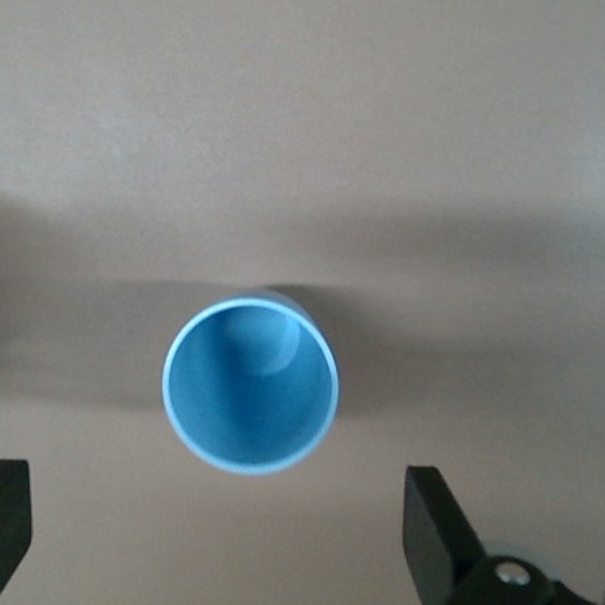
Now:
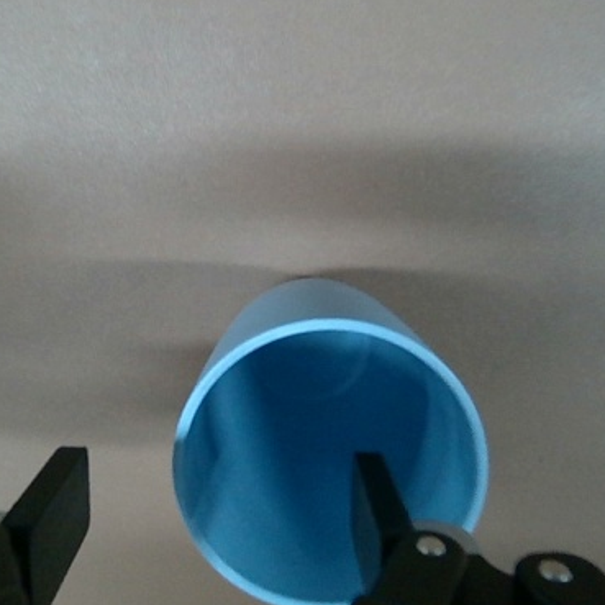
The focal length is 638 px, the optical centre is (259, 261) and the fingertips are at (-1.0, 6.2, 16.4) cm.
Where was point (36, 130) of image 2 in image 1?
[80, 196]
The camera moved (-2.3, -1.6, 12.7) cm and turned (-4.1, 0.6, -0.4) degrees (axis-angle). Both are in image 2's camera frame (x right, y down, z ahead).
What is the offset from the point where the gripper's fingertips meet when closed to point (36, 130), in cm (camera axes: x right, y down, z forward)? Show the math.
In image 1: (80, 196)
Lens distortion: small
Corrected for the turn = (80, 196) rotated by (4.1, -0.6, 0.4) degrees = (72, 148)
Disparity in x = 72 - 36 = 36 px
Pixels from centre = 72 - 259 = -187 px
Depth = (focal length * move right - pixels from centre * move ahead) / disparity = (638 * (-2.3) - (-187) * 12.7) / 36 = (-1467.4 - (-2374.9)) / 36 = 907.5 / 36 = 25.2 cm
Right of the camera = (x - centre x) * depth / focal length = (36 - 259) * 25.2 / 638 = -8.8 cm
Down from the camera = (y - centre y) * depth / focal length = (130 - 261) * 25.2 / 638 = -5.2 cm
From the fingertips = (right, down, depth) - fingertips = (-8.8, -5.2, 25.2) - (-1.0, 6.2, 16.4) = (-7.8, -11.4, 8.8) cm
Between the fingers? no
